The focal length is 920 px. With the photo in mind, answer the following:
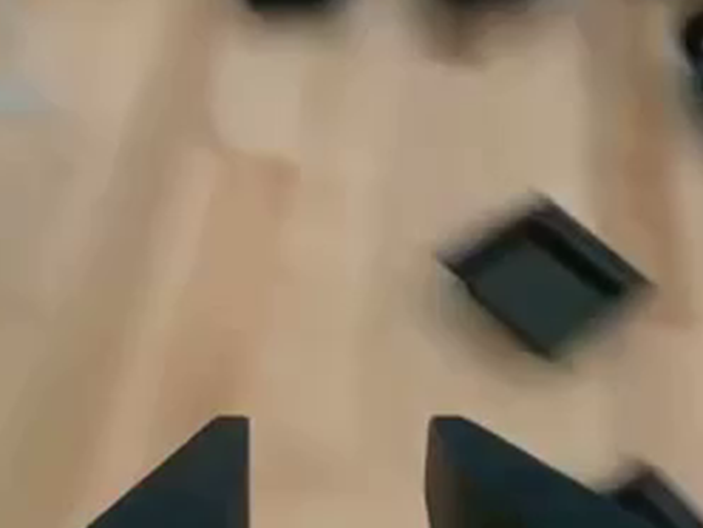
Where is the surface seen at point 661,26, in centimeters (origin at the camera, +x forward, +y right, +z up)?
(51.6, 16.4, 12.6)

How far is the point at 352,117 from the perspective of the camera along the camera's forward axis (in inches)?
17.76

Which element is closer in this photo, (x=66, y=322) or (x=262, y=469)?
(x=262, y=469)

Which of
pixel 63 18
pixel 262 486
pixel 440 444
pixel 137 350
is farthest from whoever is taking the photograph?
pixel 63 18

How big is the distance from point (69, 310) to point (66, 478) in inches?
2.98

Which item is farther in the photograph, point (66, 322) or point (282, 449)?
point (66, 322)

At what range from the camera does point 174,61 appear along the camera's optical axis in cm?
46.9

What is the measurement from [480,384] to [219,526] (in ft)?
0.946

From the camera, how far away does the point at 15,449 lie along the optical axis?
0.322 metres

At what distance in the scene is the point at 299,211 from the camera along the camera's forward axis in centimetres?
40.9

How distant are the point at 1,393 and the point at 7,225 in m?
0.087

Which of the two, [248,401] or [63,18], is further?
[63,18]

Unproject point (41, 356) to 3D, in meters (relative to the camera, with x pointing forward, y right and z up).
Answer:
(0.349, -0.122, -0.036)

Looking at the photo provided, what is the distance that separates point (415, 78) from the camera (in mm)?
474

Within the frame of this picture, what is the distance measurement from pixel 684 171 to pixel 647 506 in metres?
0.183

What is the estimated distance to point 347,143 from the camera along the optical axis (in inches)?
17.28

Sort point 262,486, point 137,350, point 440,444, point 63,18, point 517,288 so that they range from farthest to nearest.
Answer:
point 63,18 > point 517,288 > point 137,350 > point 262,486 > point 440,444

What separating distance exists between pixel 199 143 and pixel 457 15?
6.64 inches

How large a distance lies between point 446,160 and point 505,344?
105 mm

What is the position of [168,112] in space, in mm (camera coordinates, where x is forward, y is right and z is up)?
(445, -90, 74)

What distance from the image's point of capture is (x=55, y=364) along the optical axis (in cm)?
34.6

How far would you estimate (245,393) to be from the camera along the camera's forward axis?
0.346 meters

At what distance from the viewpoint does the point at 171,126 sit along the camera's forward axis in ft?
1.440
